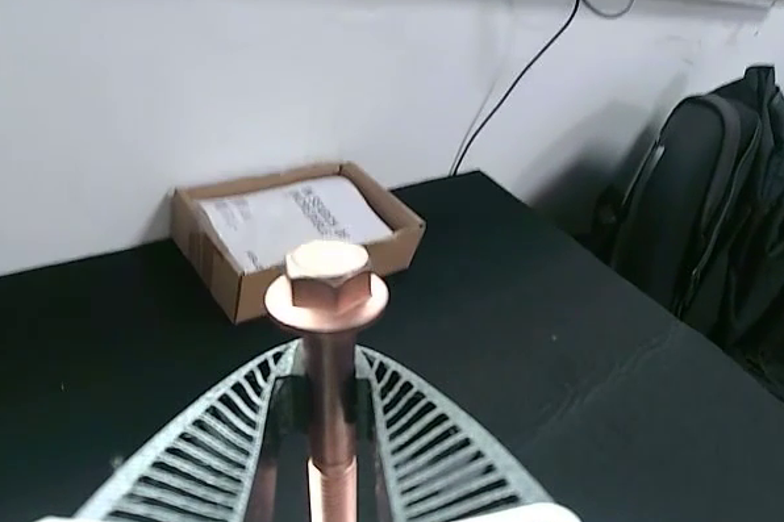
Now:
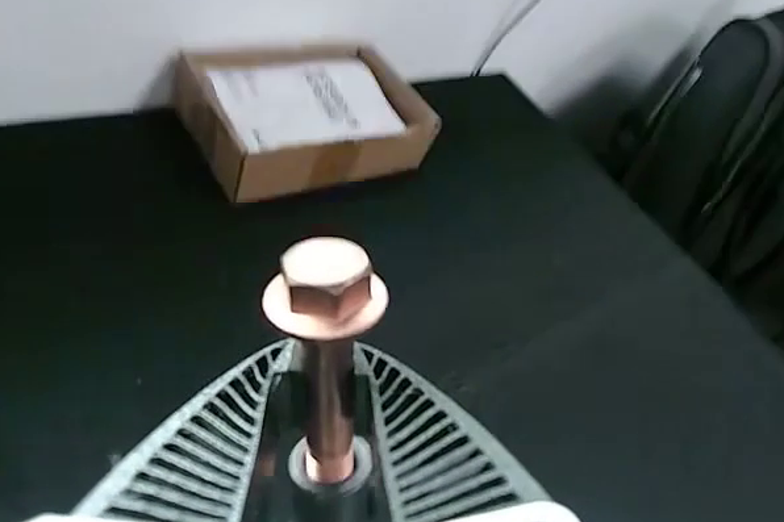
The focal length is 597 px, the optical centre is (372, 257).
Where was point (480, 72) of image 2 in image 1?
[457, 172]
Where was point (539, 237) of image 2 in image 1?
[535, 321]
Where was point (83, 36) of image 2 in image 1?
[84, 185]
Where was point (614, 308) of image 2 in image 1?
[620, 384]
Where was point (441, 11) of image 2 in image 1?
[412, 123]
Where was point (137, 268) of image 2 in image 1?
[144, 398]
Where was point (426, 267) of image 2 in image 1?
[427, 364]
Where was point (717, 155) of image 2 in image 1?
[695, 223]
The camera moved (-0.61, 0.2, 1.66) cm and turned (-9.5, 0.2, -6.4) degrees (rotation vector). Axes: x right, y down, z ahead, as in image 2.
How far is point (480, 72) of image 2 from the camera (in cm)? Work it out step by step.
Match in image 1: (457, 172)
Lens distortion: small
Without the rotation = (457, 172) rotated by (9.5, -0.2, 6.4) degrees = (473, 78)
Shift in x = 473 - 480 = -7 px, too small to triangulate
Estimated depth ≈ 71.0 cm
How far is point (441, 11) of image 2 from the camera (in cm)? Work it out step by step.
Match in image 1: (412, 123)
Lens distortion: small
Without the rotation = (412, 123) rotated by (9.5, -0.2, 6.4) degrees = (433, 20)
Shift in y = 20 - 11 = 9 px, too small to triangulate
Estimated depth ≈ 59.7 cm
